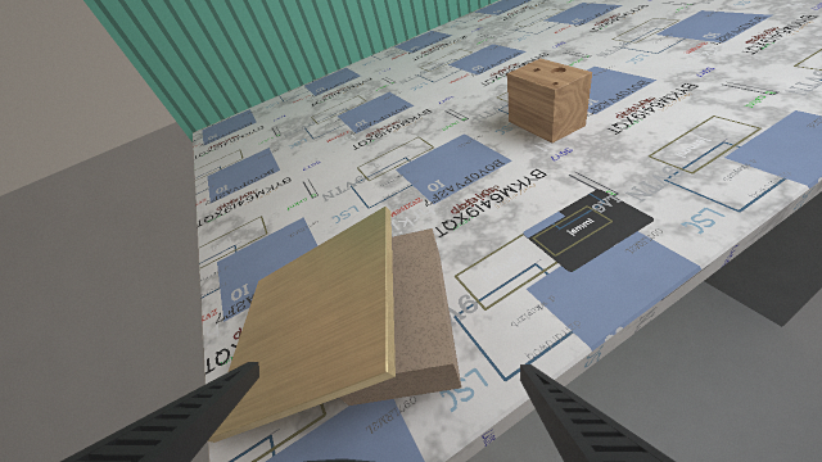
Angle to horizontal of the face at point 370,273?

21 degrees.

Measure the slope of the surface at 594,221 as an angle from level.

0 degrees.

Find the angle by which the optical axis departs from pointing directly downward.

47 degrees.

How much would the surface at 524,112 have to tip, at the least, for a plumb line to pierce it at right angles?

90 degrees.

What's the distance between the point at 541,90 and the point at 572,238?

17 centimetres.

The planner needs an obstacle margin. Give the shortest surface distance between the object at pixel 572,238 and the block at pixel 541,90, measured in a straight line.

9 centimetres.

